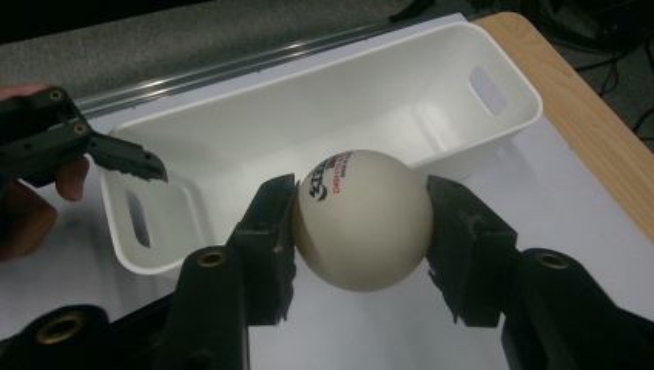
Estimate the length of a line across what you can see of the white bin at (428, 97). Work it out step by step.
Physical size ≈ 27.6 cm
Edge pixels: (107, 212), (519, 72)
Size in pixels = sqrt((519 - 107)^2 + (212 - 72)^2) = 435 px
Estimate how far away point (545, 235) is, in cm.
28.6
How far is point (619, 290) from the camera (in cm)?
27.0
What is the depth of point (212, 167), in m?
0.280
